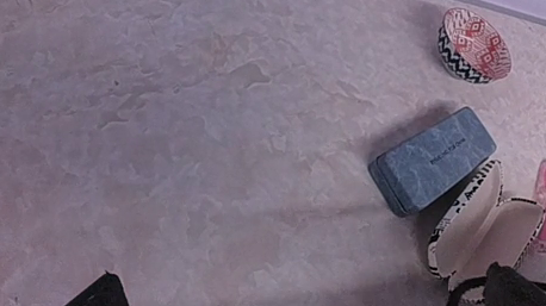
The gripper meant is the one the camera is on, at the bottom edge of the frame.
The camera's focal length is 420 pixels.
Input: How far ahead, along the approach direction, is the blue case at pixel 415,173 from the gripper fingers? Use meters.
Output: It's 0.257 m.
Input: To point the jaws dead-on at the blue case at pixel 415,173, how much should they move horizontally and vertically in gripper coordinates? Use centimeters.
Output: It's 11.1 cm to the right and 15.8 cm down in the gripper's frame.
